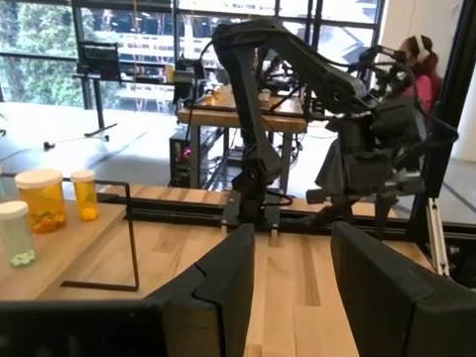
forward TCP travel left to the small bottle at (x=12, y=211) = 16.7 cm.
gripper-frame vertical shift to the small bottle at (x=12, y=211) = 7.0 cm down.
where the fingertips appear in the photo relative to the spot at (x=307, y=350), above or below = Above.
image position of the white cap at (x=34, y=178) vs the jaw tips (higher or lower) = Higher.
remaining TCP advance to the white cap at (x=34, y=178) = 23.7 cm.
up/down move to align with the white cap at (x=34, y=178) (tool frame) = 6.3 cm down.
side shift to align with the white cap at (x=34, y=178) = 26.7 cm to the left.
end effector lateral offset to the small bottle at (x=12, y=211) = 24.1 cm to the left.
